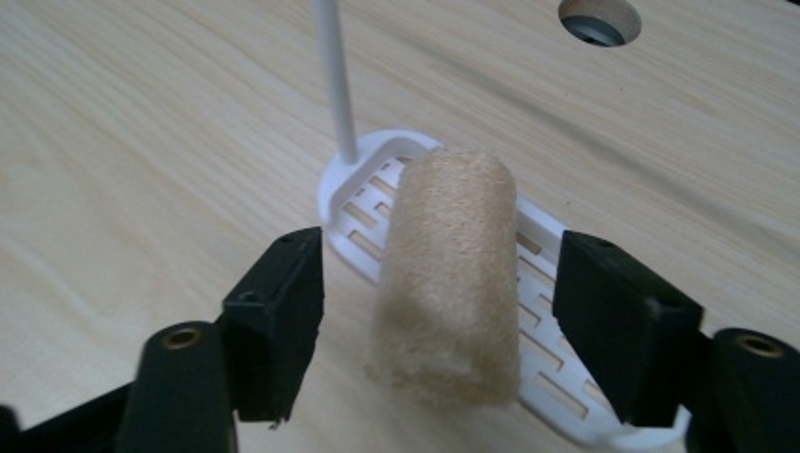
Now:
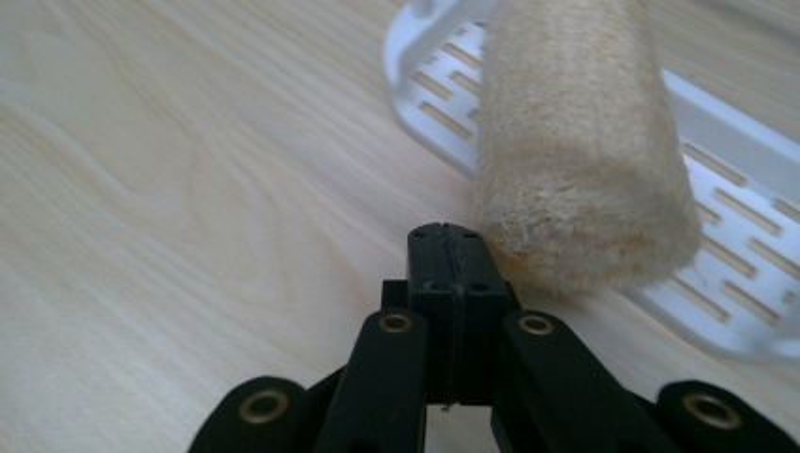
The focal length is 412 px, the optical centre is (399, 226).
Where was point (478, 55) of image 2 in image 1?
[396, 189]
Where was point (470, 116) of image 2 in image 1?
[390, 242]
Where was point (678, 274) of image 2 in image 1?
[550, 377]
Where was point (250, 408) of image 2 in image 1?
on the gripper
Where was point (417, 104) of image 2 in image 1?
[347, 234]
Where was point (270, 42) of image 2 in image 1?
[225, 174]
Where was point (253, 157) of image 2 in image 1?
[209, 281]
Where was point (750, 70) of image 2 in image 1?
[612, 198]
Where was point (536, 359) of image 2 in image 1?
on the gripper
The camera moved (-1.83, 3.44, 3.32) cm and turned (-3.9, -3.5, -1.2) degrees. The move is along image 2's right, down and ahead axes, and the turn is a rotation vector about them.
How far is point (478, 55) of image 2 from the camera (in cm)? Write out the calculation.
In image 1: (396, 189)
Lens distortion: small
With the camera's turn undone = (396, 189) rotated by (3.9, 3.5, 1.2) degrees = (422, 161)
Parallax in y = 161 - 55 = 106 px
Pixels from centre = 161 - 226 = -65 px
Depth = (focal length · move down - pixels from centre · move ahead) / parallax = (412 · 3.44 - (-65) · 3.32) / 106 = (1417.28 - (-215.8)) / 106 = 1633.08 / 106 = 15.4 cm
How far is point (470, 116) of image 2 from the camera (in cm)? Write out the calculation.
In image 1: (390, 242)
Lens distortion: small
With the camera's turn undone = (390, 242) rotated by (3.9, 3.5, 1.2) degrees = (415, 214)
Parallax in y = 214 - 116 = 98 px
Pixels from centre = 214 - 226 = -12 px
Depth = (focal length · move down - pixels from centre · move ahead) / parallax = (412 · 3.44 - (-12) · 3.32) / 98 = (1417.28 - (-39.84)) / 98 = 1457.12 / 98 = 14.9 cm
